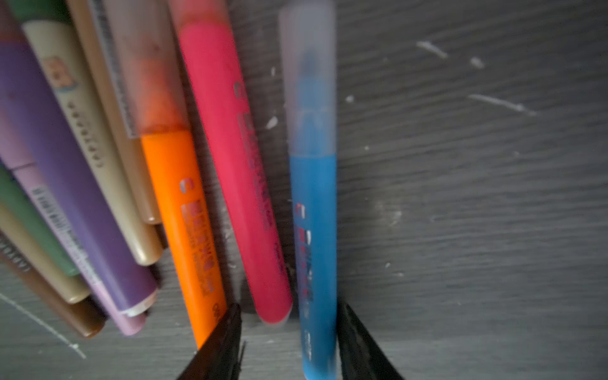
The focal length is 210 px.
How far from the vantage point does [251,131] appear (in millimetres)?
64

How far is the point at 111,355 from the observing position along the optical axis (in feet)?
0.40

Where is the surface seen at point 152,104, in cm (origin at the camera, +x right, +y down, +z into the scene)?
(-4.2, -2.4, 6.3)

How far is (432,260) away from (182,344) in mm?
125

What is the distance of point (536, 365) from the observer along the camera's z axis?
0.09 metres

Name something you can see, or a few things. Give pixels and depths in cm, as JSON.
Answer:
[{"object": "pens", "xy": [230, 164], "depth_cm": 6.3}, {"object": "blue pen", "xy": [314, 230], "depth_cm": 6.6}, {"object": "orange pen", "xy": [184, 214], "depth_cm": 7.2}]

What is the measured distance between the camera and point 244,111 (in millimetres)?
62

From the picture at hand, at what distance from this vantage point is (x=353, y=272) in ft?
0.28

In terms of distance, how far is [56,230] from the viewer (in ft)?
0.27

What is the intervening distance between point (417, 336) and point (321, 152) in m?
0.09

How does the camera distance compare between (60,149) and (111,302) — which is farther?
(111,302)

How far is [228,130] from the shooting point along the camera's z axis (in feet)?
0.20

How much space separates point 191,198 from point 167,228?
0.042 feet

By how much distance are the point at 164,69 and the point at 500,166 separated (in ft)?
0.35

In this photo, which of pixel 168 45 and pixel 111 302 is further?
pixel 111 302

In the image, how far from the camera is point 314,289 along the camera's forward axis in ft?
0.24

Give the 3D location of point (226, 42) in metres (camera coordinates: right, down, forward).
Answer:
(-0.018, -0.038, 0.058)
